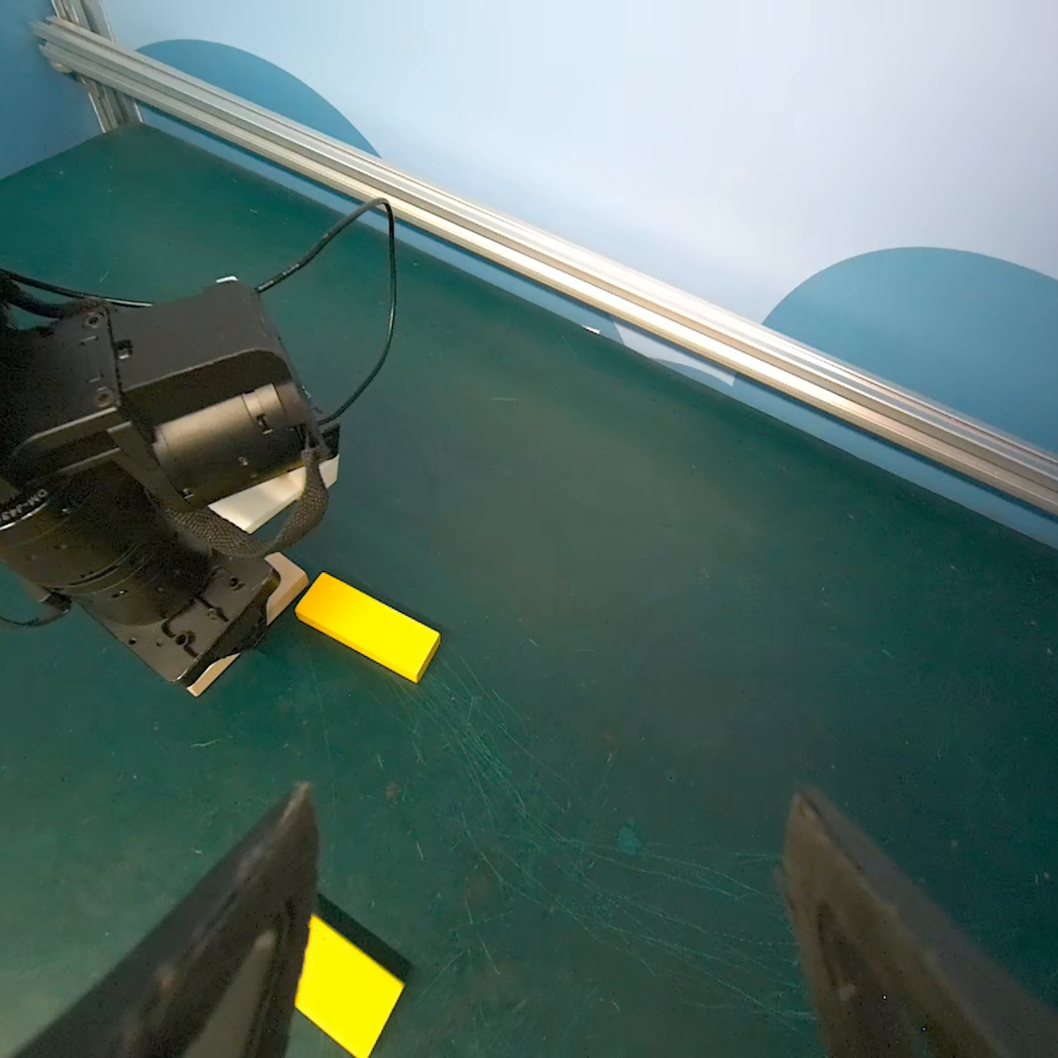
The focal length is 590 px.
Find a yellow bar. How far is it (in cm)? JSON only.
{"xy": [339, 607], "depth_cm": 40.0}
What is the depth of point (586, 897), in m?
0.336
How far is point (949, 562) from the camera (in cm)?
51.8
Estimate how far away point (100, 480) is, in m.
0.212
